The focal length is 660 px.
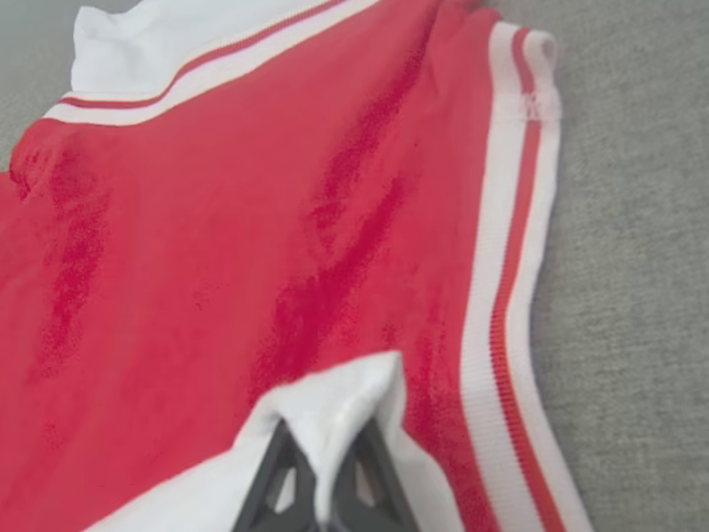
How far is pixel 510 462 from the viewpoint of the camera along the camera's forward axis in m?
0.122

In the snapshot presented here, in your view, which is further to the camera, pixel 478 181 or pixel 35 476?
pixel 35 476

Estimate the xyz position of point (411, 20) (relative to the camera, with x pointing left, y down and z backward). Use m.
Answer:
(-0.014, -0.061, -0.177)

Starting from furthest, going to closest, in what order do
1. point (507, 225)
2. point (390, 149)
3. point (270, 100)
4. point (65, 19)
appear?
point (65, 19), point (270, 100), point (390, 149), point (507, 225)

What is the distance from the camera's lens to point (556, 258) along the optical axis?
138 mm

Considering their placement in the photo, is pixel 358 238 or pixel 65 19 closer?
pixel 358 238

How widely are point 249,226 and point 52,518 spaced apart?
0.326 feet

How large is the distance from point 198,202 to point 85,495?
89 millimetres

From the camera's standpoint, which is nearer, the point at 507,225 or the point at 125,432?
the point at 507,225

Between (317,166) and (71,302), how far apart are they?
0.099m

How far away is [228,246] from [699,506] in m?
0.125

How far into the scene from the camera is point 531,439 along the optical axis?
122 millimetres

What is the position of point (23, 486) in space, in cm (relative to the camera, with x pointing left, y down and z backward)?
(10.1, 6.6, -18.7)

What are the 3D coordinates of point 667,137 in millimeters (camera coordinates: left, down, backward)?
(-62, -25, -139)

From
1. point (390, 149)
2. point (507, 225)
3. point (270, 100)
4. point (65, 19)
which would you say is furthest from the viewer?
point (65, 19)

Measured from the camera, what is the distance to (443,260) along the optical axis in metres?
0.147

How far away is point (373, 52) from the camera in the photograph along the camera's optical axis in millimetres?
180

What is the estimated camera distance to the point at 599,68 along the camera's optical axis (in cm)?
15.5

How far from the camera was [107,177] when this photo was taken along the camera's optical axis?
0.738 ft

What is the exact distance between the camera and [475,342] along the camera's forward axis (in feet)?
0.439

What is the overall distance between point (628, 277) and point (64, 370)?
0.533 ft

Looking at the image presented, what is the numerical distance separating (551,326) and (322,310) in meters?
0.052

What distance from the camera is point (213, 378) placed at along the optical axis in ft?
0.528
